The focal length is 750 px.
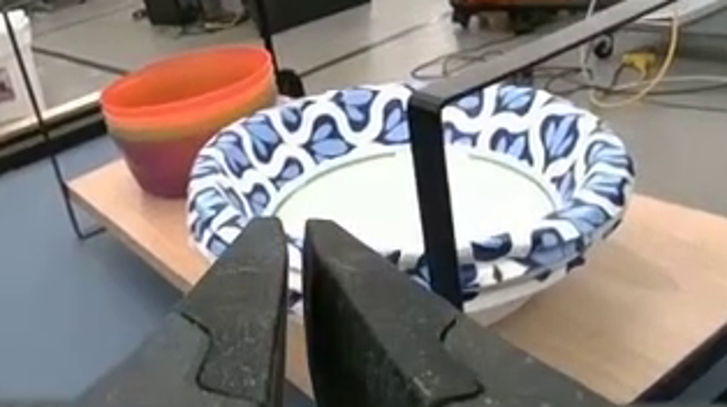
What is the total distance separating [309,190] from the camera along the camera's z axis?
1.358ft

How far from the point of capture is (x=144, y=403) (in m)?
0.057

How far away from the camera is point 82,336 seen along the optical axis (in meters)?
0.442

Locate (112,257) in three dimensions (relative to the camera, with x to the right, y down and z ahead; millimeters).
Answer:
(-183, 41, 529)

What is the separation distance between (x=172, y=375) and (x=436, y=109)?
13.2 cm

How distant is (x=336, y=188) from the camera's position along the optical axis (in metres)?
0.417

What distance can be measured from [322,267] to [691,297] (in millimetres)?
290

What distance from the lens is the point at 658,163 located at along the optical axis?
2058 mm

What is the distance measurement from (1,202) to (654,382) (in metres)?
0.562

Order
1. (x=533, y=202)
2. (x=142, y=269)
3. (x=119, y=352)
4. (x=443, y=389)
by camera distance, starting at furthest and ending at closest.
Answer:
(x=142, y=269)
(x=119, y=352)
(x=533, y=202)
(x=443, y=389)

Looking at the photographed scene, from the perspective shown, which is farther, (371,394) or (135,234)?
(135,234)

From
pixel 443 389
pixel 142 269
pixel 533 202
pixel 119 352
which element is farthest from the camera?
pixel 142 269

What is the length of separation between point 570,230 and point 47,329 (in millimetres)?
331

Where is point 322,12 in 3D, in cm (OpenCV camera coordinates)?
(-22.0, -103.1, 398.3)

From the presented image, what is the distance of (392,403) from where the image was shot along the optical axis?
6.6 cm

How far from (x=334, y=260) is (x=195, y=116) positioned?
39.8 cm

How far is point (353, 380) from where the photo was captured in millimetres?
76

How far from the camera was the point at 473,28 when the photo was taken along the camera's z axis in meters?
3.852

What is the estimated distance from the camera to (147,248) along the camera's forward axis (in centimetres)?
43.7

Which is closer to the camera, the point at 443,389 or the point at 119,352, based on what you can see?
the point at 443,389

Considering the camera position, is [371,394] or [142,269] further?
[142,269]

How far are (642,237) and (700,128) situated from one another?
2.016 metres

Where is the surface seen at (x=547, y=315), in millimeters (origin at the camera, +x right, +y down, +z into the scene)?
(75, 46, 340)
